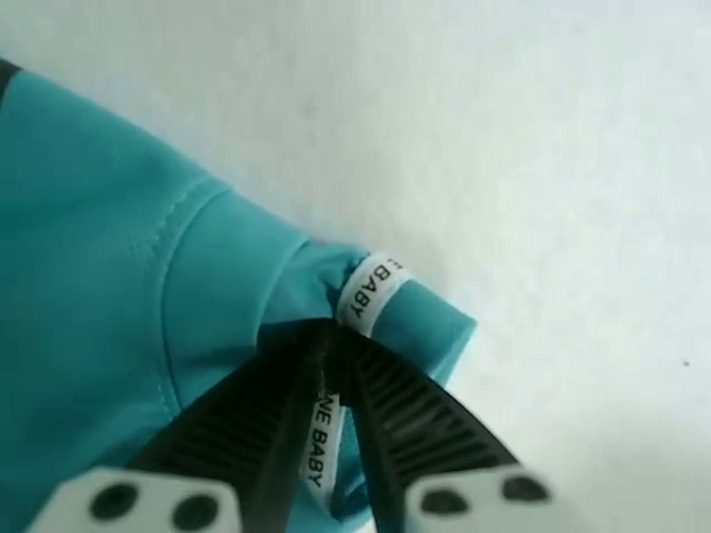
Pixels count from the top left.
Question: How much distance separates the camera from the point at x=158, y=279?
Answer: 10.8cm

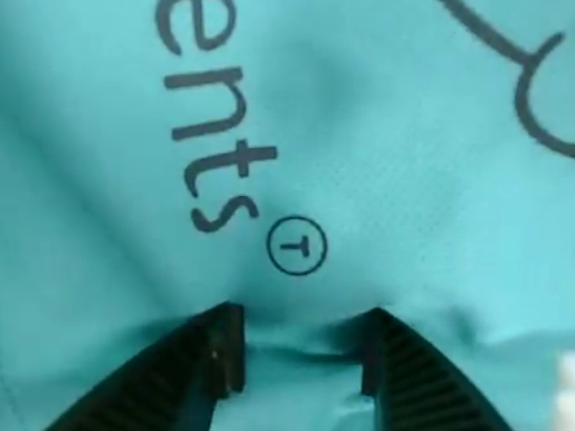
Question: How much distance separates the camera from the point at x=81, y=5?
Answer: 9.3cm

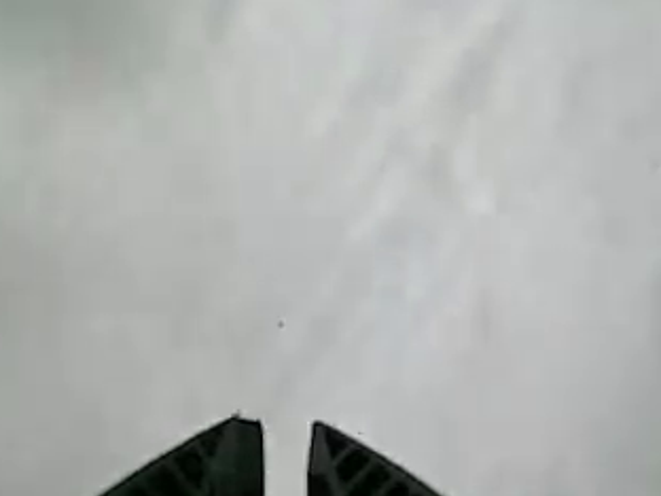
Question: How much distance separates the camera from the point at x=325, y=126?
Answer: 15.6cm

